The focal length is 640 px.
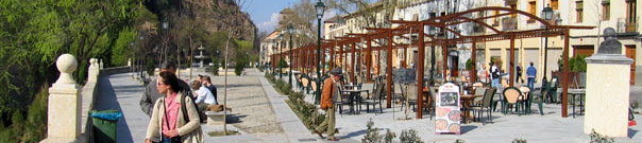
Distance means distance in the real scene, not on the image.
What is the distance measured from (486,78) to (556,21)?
24.2 feet

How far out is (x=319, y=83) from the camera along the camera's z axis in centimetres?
1830

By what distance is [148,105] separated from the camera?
21.7 feet

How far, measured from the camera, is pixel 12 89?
72.9ft

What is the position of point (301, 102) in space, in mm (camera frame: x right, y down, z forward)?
(-427, 670, 13831)

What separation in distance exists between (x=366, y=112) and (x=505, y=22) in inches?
871

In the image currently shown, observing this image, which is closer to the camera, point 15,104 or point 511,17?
point 15,104

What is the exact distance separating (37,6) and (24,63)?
245 centimetres

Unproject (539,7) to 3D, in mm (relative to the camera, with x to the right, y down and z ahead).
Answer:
(12094, -3531, 35141)

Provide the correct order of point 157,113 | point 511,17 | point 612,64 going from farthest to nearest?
point 511,17 → point 612,64 → point 157,113

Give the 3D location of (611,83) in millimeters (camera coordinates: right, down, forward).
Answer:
(4427, 178, 9658)

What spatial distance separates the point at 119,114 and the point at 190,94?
194 centimetres

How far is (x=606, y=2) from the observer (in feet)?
100

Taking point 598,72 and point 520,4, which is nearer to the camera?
point 598,72

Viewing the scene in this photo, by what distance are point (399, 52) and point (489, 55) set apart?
10.8 meters

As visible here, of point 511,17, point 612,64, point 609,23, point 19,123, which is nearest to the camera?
point 612,64

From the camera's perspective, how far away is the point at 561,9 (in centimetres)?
3379

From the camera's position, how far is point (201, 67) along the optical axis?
186ft

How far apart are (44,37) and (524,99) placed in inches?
598

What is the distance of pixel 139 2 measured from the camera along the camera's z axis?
928 inches

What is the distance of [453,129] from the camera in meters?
10.7

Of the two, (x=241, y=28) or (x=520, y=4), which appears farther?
(x=520, y=4)

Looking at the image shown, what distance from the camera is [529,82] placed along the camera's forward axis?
79.2 ft
